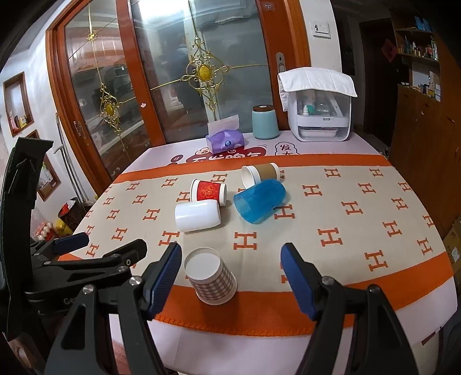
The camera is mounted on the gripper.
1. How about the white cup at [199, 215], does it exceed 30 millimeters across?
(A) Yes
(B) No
A
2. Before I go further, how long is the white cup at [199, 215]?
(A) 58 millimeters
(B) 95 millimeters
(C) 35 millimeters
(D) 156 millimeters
B
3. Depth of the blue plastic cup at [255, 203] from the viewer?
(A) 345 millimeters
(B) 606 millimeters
A
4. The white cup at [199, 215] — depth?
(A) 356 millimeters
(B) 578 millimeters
A
